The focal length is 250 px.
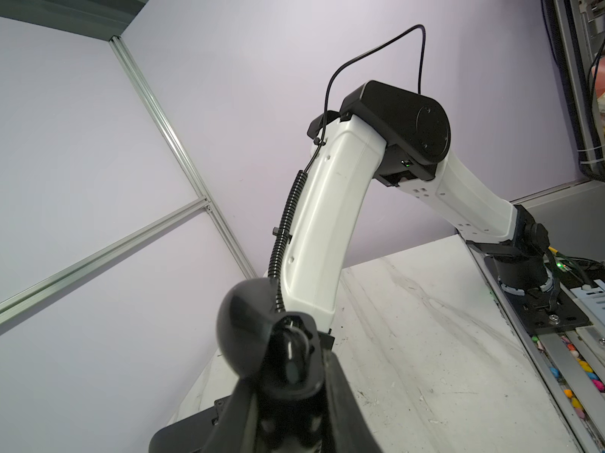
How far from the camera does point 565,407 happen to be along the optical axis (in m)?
0.302

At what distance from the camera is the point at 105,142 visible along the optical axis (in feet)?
2.213

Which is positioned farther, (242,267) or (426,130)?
(242,267)

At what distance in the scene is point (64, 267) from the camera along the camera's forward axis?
52.1 cm

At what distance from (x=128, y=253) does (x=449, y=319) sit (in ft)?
2.449

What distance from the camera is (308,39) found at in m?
0.672

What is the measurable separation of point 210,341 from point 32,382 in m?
0.406

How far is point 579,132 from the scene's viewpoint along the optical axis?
1.944 feet

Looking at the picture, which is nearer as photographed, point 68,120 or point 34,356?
point 34,356

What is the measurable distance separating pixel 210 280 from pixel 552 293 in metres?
0.834

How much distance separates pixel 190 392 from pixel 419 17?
1026 mm

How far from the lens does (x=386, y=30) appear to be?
2.047ft

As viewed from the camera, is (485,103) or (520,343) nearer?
(520,343)

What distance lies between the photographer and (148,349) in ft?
2.047

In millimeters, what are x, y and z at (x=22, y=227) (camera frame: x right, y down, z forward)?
(-550, 2, 480)

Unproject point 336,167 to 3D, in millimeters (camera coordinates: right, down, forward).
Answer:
(31, -51, 231)

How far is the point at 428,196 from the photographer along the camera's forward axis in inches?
12.73
